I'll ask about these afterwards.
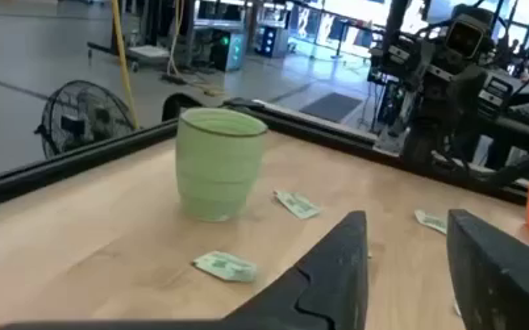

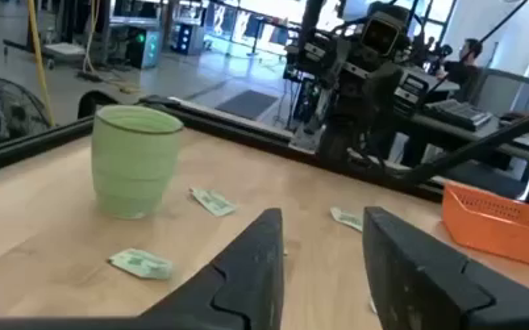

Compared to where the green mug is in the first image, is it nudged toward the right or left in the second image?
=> left
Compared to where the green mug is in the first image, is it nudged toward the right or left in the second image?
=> left
